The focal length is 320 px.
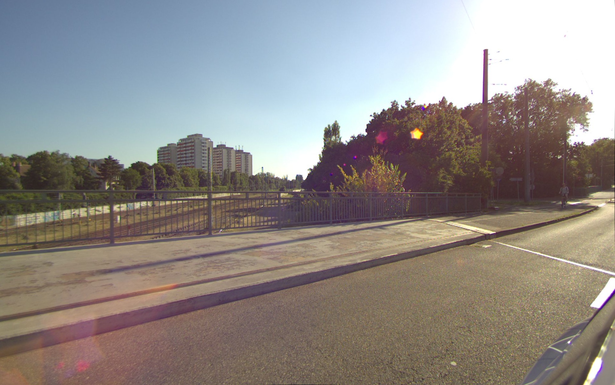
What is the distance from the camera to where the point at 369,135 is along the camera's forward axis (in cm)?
3195

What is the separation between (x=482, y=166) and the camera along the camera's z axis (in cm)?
2209

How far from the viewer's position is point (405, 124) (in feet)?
87.1

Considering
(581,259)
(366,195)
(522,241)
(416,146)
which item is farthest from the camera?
(416,146)

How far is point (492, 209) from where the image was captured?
21.8 m

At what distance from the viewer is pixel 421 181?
68.7ft

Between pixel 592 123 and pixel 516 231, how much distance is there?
2266 inches

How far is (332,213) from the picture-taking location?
14.7m

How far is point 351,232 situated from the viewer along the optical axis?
9676 mm

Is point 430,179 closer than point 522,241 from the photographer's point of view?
No

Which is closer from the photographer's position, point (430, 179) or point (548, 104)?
point (430, 179)

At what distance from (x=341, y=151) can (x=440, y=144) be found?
745cm

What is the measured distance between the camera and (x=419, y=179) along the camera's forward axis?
20.9 m

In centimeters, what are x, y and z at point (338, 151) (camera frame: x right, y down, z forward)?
(286, -293, 2635)

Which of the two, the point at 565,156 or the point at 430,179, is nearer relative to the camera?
the point at 430,179

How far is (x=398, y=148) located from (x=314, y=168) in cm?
742

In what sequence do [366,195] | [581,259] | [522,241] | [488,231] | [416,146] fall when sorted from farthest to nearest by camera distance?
1. [416,146]
2. [366,195]
3. [488,231]
4. [522,241]
5. [581,259]

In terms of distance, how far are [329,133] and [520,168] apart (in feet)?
103

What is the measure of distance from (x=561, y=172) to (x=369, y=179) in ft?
160

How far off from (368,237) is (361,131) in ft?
64.9

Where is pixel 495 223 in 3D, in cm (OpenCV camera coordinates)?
(791, 138, 1312)

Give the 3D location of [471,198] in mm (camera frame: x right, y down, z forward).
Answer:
(10479, 586, 19867)

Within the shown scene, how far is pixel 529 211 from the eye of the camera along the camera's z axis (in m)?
20.0
